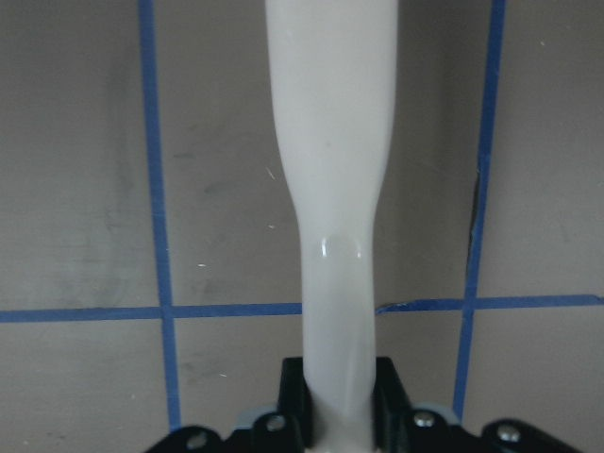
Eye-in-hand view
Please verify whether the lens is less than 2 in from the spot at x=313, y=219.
no
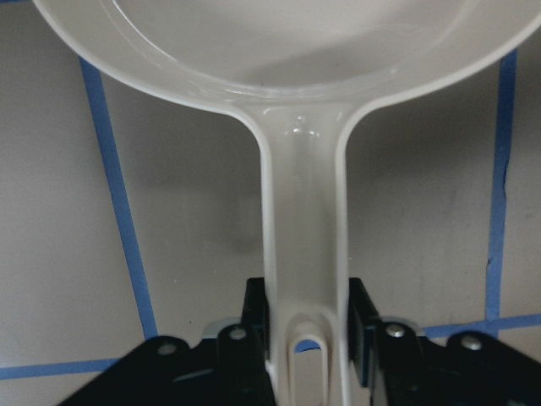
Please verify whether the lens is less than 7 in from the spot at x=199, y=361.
yes
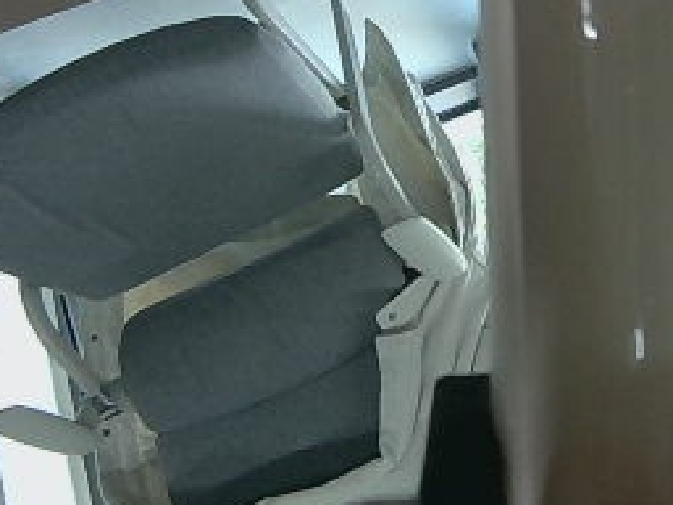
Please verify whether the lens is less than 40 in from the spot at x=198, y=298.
no
